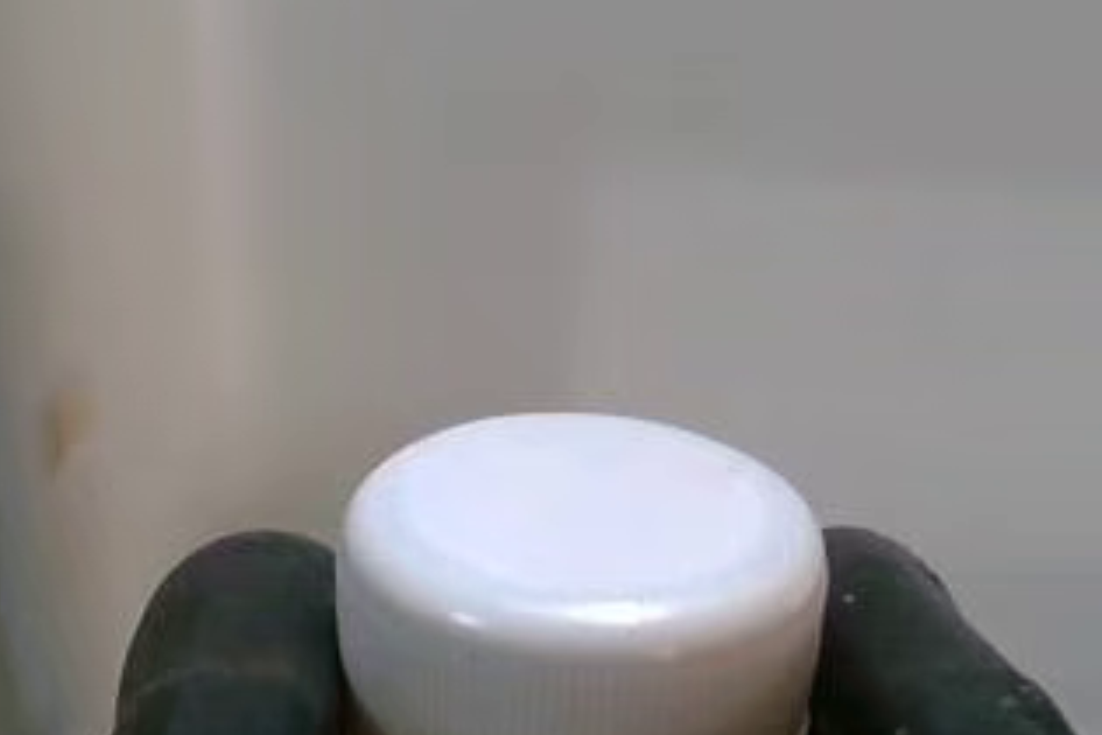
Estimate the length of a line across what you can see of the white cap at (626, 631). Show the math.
True size ≈ 2.6 cm
Edges: (341, 631), (820, 631)
Apparent size = 820 - 341 = 479 px
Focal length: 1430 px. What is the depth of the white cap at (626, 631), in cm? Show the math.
Depth = focal length · true size / apparent size = 1430 · 2.6 / 479 = 7.8 cm
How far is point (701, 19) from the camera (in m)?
0.253
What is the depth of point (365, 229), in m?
0.285
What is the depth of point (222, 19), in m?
0.270
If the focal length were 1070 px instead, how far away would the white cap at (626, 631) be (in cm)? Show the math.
Depth = focal length · true size / apparent size = 1070 · 2.6 / 479 = 5.8 cm
